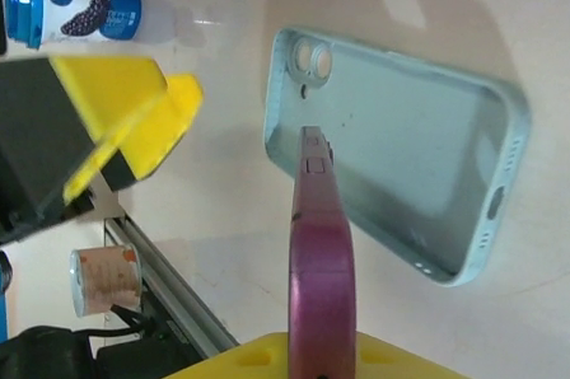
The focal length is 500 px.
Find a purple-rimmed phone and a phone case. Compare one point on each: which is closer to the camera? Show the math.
Purple-rimmed phone: pixel (321, 251), depth ≈ 6.3 cm
Phone case: pixel (425, 136), depth ≈ 19.0 cm
Depths: 6.3 < 19.0
Answer: purple-rimmed phone
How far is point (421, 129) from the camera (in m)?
0.191
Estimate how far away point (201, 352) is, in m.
0.405
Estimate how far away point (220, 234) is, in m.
0.360
